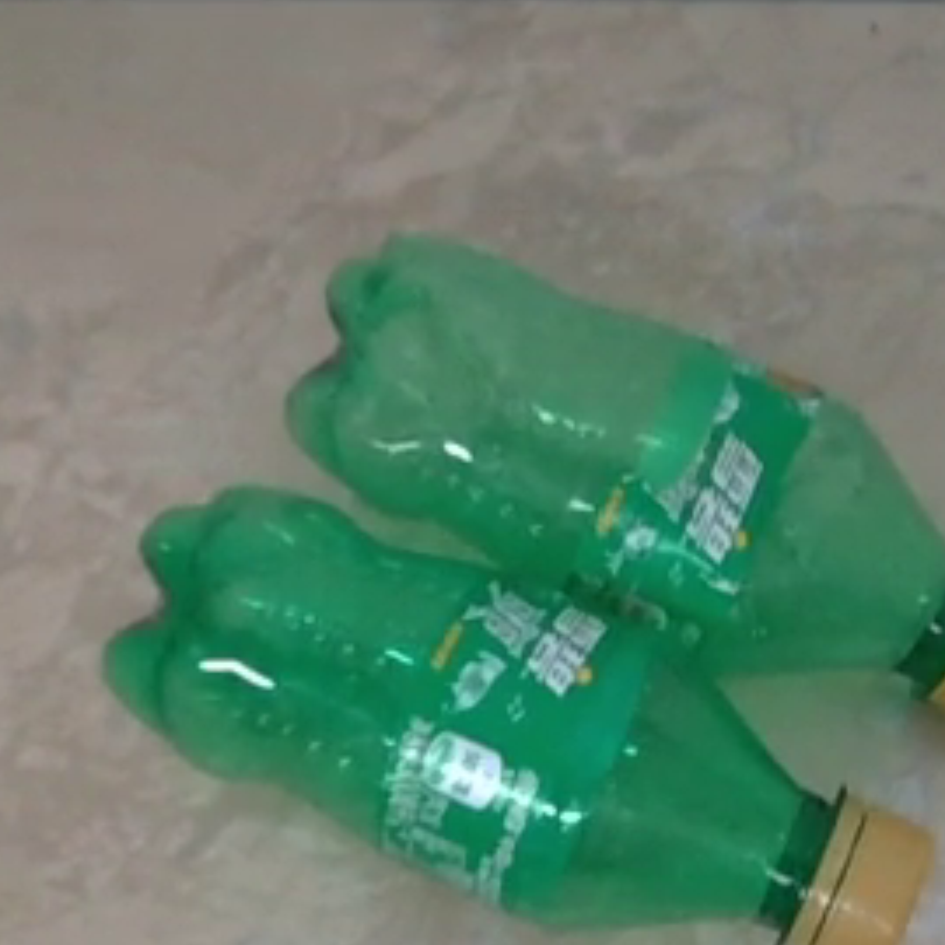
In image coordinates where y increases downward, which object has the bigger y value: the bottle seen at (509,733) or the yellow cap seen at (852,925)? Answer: the yellow cap
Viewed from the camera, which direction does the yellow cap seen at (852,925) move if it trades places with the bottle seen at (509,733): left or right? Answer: left
